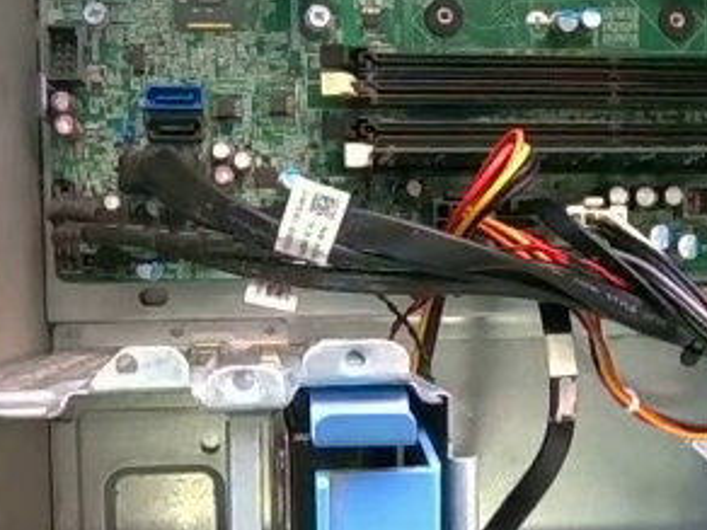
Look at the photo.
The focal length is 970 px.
Query: I'd like to know the distance between point (158,291) and the blue plastic carrier bracket at (374,523). Tell me briefly.
Result: roughly 16.2cm
Query: depth of point (424,56)
Tell me briefly.
Result: Looks like 29.2cm.
Query: Which of the blue plastic carrier bracket at (374,523) and point (204,301) is the camera farther from? Answer in a sentence.
Result: Point (204,301) is deeper.
